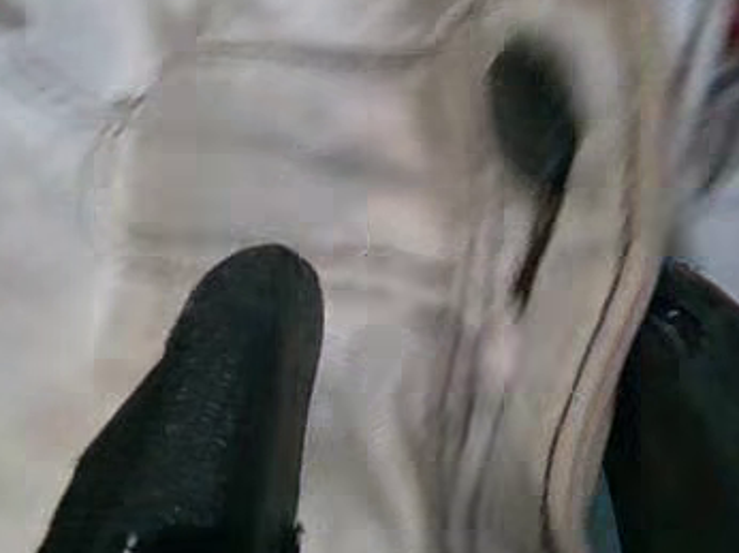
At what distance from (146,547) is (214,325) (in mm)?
23

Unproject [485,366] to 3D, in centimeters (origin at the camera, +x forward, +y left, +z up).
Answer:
(9.9, -1.3, -1.0)

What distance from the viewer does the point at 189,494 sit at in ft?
0.202

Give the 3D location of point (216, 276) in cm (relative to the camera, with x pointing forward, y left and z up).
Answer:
(8.7, 1.5, 0.0)

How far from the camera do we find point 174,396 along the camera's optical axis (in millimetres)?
70

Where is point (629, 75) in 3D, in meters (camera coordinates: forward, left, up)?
(0.076, -0.023, 0.018)

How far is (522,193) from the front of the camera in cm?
9.0

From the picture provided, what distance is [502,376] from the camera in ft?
0.287

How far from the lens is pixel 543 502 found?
0.266 ft

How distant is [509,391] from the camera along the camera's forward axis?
8.2cm

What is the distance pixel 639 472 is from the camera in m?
0.075

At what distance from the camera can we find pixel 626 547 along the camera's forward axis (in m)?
0.076

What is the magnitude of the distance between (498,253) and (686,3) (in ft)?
0.115

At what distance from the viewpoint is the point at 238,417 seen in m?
0.068

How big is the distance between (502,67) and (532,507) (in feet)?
0.144

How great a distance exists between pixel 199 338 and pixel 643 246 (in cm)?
3.9

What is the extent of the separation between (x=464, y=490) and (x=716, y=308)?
34mm

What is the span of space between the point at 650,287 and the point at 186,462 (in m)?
0.041
